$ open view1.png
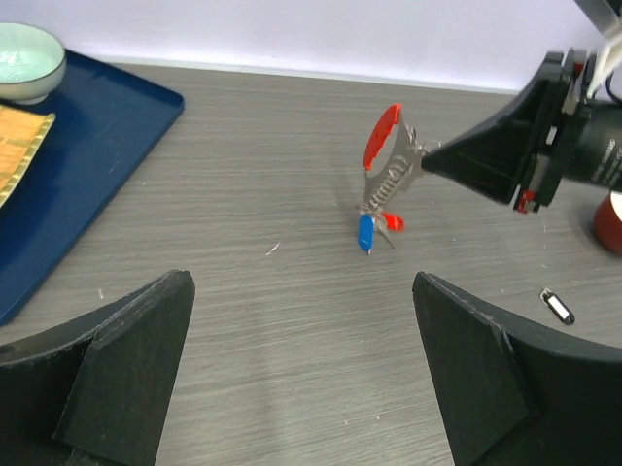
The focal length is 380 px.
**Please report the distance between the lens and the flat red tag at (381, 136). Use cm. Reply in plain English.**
Maybe 41.6 centimetres.

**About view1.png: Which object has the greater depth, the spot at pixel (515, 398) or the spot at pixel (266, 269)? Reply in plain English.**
The spot at pixel (266, 269) is more distant.

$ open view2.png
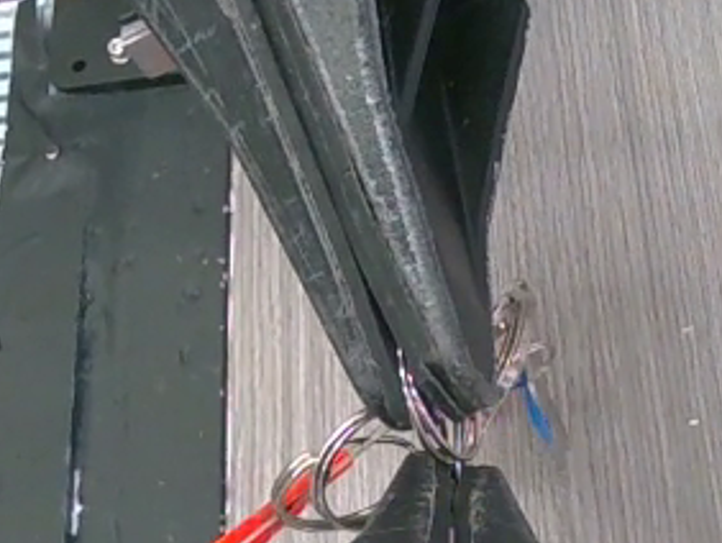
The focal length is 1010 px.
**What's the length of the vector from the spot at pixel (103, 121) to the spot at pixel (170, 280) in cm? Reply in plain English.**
That's roughly 8.3 centimetres.

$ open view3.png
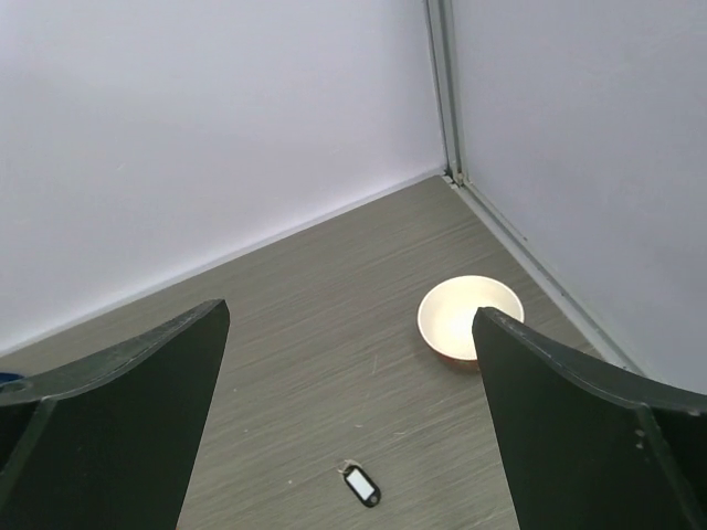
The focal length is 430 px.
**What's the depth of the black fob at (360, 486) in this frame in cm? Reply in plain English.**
44.4 centimetres, roughly.

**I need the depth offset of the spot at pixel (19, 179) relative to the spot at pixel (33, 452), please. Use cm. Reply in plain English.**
That's about 54.5 centimetres.

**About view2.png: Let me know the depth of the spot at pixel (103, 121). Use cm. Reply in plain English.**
Looks like 44.7 centimetres.

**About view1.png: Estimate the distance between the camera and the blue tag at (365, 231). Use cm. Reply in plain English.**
46.4 centimetres.

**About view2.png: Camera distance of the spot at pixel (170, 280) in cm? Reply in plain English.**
Depth: 41.1 centimetres.

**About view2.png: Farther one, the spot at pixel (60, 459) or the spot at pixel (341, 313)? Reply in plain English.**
Farther: the spot at pixel (60, 459)

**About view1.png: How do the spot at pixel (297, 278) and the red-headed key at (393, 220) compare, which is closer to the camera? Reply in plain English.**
Looks like the spot at pixel (297, 278).

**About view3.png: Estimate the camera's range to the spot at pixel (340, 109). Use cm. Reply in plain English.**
It's 68.2 centimetres away.

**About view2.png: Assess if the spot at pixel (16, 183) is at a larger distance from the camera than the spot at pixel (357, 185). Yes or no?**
Yes

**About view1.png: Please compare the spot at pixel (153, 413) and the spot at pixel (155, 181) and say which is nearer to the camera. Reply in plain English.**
The spot at pixel (153, 413), by the look of it.

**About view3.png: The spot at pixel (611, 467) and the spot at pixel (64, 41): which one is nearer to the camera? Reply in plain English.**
The spot at pixel (611, 467).

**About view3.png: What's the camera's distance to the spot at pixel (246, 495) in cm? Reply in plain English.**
The camera is 47.1 centimetres from the spot at pixel (246, 495).

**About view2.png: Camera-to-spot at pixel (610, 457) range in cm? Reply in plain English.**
Approximately 34.3 centimetres.

